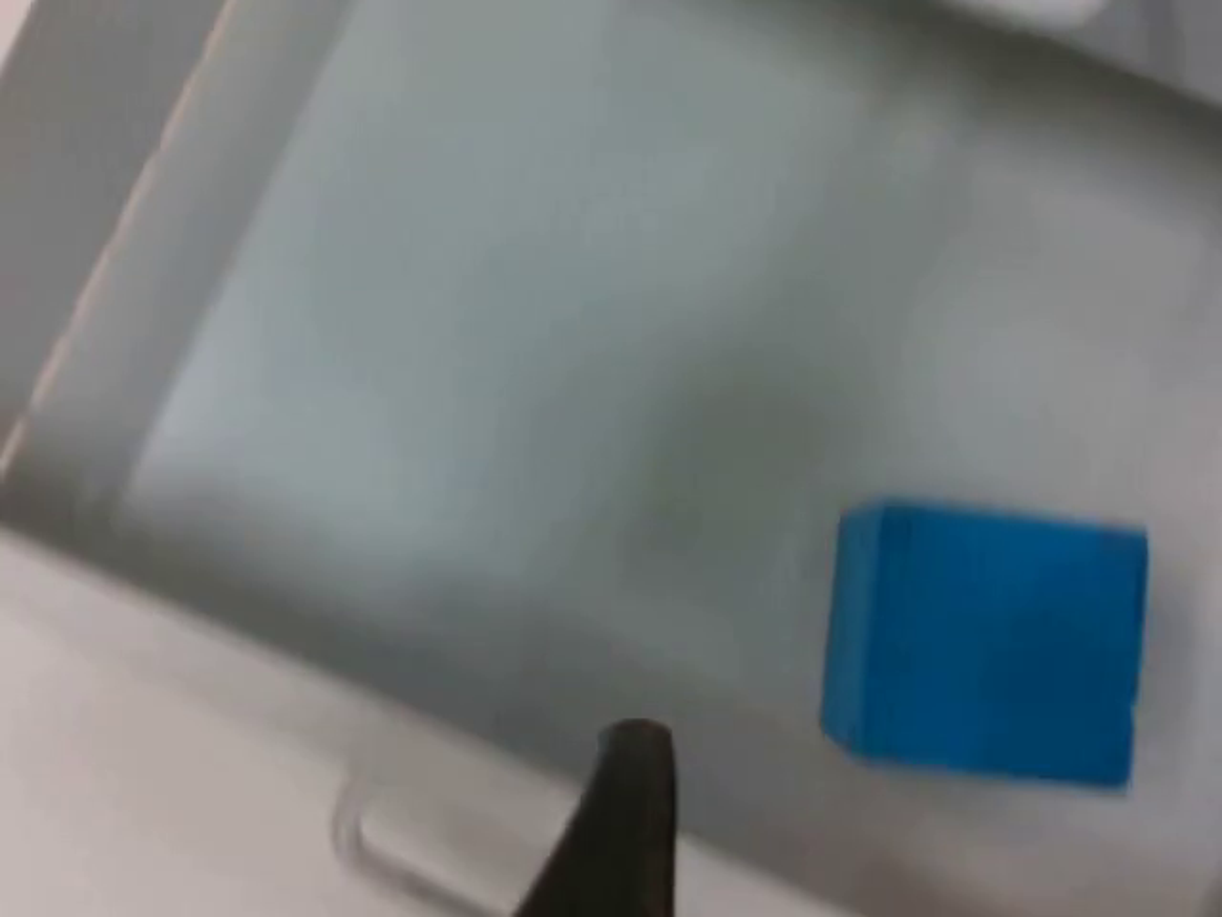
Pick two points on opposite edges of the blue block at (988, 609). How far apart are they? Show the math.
True span ≈ 5.0 cm
Endpoints: (972, 773), (999, 511)
Span in the image = √((999 − 972)² + (773 − 511)²) = 263 px
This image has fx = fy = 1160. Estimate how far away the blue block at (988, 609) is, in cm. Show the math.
Distance from the camera = focal length × true span ÷ span in the image = 1160 × 5.0 ÷ 263 = 22.1 cm
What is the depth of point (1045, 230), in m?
0.286
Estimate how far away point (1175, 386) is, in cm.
28.2
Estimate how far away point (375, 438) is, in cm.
27.8
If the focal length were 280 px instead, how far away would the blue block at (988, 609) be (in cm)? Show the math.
Distance from the camera = focal length × true span ÷ span in the image = 280 × 5.0 ÷ 263 = 5.3 cm
